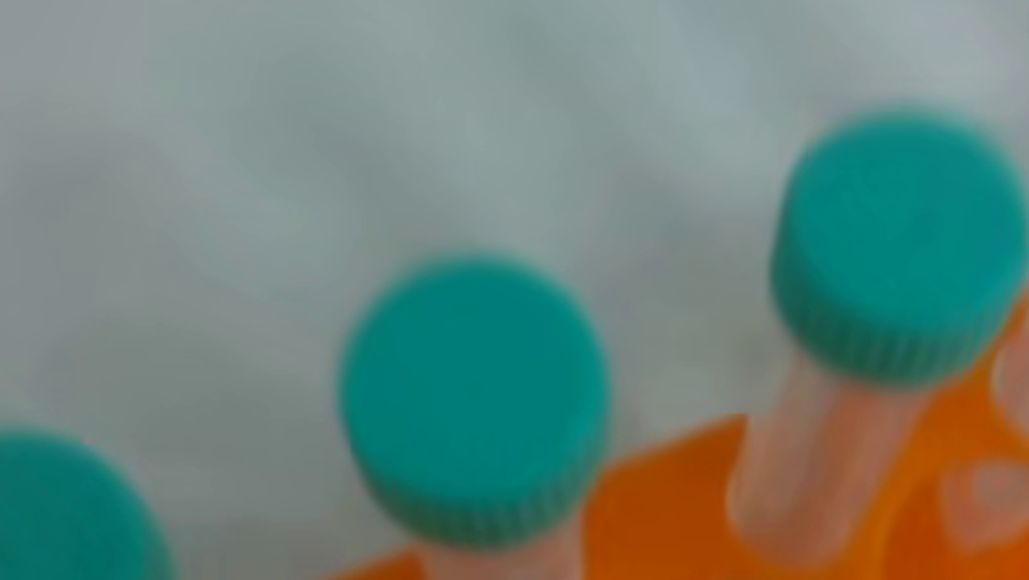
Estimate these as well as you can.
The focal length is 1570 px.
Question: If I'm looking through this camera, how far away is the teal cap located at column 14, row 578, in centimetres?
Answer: That's 12.2cm.

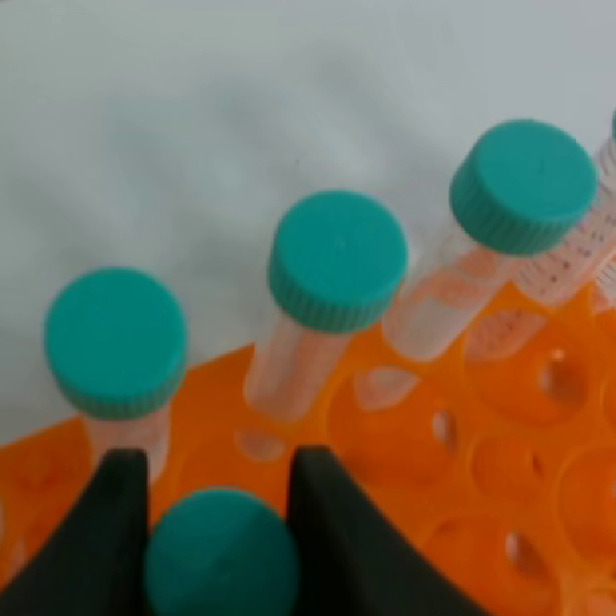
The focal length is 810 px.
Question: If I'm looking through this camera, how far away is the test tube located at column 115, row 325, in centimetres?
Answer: That's 13.5cm.

